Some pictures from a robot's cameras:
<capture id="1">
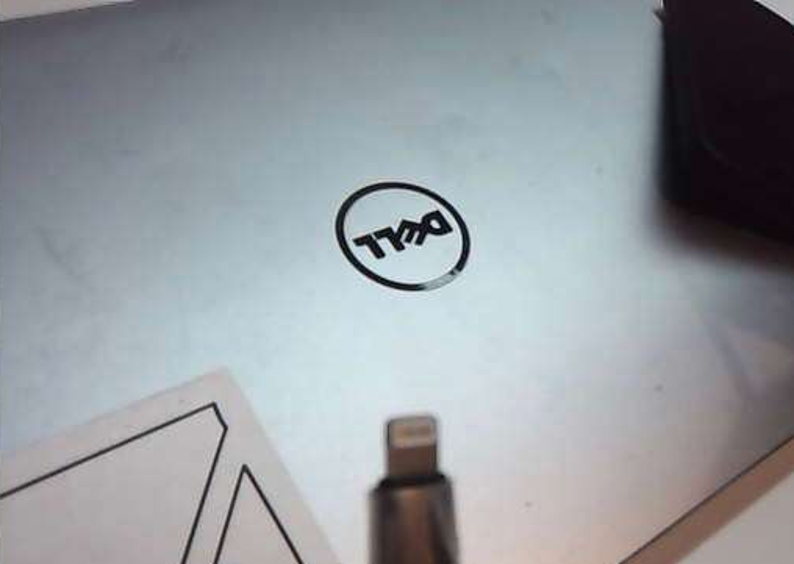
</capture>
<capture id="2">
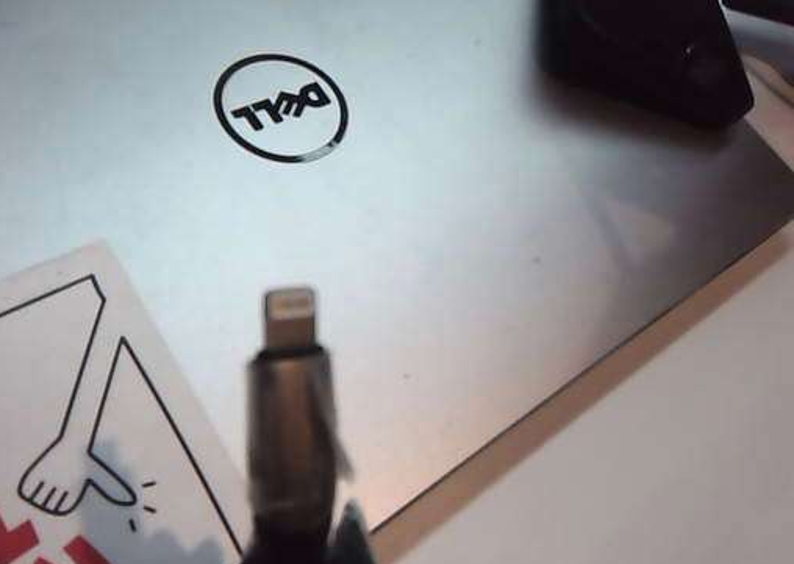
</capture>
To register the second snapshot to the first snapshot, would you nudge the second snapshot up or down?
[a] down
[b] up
a
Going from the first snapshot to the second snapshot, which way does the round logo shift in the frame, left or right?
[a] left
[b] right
a
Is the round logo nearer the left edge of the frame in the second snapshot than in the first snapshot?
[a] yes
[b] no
a
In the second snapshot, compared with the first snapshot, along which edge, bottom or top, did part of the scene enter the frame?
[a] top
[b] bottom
b
